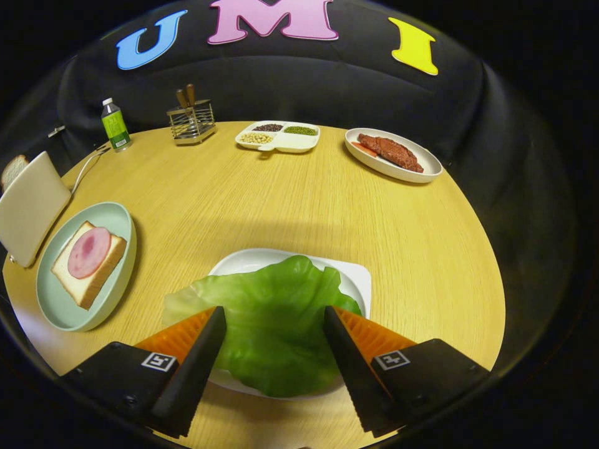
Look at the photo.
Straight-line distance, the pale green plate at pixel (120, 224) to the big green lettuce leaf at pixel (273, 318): 22.8 centimetres.
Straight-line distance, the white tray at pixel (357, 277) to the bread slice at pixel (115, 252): 25.4 centimetres.
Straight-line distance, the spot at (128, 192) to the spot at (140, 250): 16.2 centimetres.
